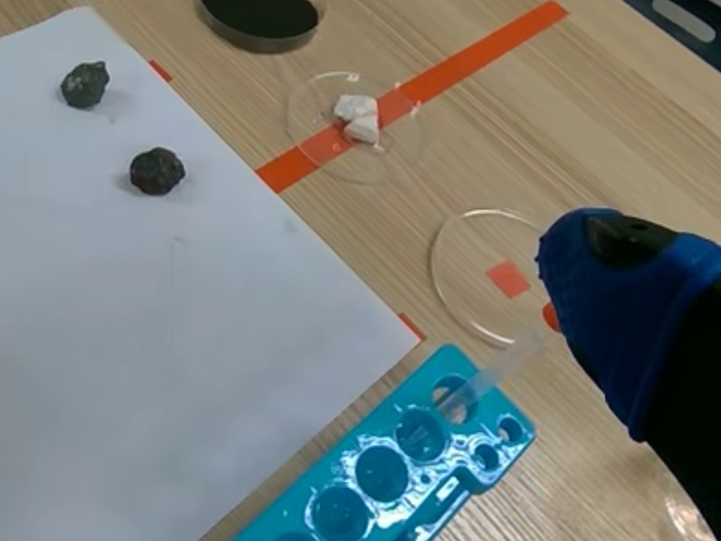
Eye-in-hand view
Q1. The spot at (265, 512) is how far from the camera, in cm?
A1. About 25.2 centimeters

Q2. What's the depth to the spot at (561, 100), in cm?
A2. About 51.8 centimeters

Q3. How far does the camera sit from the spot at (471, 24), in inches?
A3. About 21.0 inches

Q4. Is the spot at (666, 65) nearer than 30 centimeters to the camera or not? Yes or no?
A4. No

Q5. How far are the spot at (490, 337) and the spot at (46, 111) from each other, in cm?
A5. About 27.7 centimeters

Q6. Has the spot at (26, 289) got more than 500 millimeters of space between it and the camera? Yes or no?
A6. No

